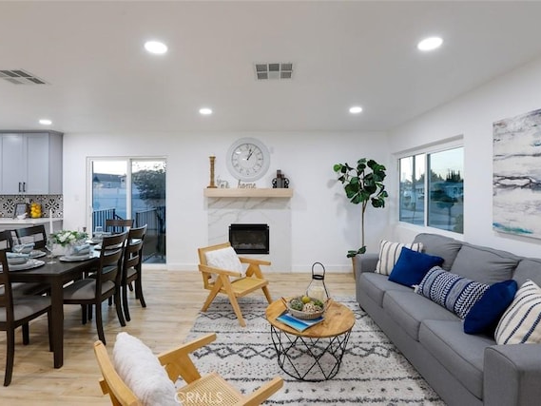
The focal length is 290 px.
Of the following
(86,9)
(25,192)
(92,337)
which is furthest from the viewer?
(25,192)

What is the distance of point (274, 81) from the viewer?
2866 millimetres

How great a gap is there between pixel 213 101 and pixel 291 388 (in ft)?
9.97

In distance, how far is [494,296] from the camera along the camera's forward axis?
2.00m

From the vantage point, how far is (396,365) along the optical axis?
245 centimetres

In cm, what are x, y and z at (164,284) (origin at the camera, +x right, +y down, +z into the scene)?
(-167, 128, 451)

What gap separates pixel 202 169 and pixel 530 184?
438cm

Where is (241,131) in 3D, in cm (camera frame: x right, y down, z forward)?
(-51, -127, 519)

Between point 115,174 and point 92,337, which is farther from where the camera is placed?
point 115,174

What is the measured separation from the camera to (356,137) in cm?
528

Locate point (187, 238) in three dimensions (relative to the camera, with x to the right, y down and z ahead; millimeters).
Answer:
(-1515, 643, 5278)

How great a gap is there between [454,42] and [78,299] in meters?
3.79

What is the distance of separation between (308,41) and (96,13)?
4.56ft

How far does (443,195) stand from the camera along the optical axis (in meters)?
3.99

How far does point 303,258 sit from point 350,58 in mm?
3607

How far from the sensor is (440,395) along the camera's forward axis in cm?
199

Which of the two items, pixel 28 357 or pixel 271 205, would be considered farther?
pixel 271 205

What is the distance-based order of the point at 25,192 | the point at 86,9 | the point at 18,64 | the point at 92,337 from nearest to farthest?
the point at 86,9
the point at 18,64
the point at 92,337
the point at 25,192

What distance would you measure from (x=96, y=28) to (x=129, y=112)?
7.22ft

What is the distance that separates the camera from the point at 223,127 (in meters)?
4.93

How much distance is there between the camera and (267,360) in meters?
2.47

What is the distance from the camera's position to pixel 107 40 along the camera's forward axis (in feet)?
6.78

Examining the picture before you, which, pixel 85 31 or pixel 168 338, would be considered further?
pixel 168 338
